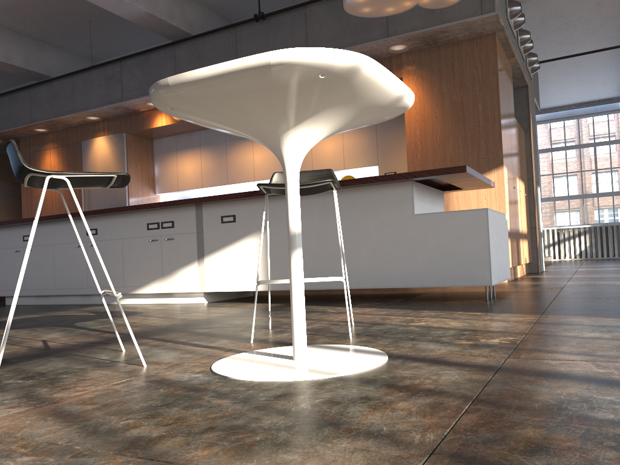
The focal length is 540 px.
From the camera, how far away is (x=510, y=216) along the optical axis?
5.99 metres

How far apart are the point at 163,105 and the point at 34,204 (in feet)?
28.6

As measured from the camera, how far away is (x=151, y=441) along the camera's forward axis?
1.11 metres

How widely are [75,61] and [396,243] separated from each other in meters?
7.47

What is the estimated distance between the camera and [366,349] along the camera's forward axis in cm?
204

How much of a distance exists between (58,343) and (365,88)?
2.05 meters

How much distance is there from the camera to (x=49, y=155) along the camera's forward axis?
9.04 meters

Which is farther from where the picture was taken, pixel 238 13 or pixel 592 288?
pixel 238 13

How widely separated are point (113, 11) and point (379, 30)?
3261 millimetres

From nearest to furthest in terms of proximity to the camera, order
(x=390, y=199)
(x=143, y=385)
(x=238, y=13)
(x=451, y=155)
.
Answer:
(x=143, y=385) → (x=390, y=199) → (x=451, y=155) → (x=238, y=13)

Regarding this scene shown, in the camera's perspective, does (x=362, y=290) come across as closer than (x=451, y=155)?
Yes

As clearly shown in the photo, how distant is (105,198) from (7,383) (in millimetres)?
7127

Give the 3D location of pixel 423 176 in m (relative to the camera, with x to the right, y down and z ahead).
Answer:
(0.65, -0.49, 3.87)

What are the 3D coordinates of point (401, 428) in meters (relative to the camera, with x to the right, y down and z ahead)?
(0.14, 0.38, 1.12)

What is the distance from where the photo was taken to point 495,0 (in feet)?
17.5

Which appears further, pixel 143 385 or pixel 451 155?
pixel 451 155

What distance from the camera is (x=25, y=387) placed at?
1706 mm

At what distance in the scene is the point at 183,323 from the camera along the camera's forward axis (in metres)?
3.33

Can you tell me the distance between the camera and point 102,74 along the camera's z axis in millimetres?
7793

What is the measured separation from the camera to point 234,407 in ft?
4.42

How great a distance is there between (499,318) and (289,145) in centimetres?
157

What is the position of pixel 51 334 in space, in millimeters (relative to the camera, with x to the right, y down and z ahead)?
(-1632, 523, 3108)

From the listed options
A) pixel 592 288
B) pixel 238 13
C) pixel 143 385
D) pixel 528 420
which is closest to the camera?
pixel 528 420
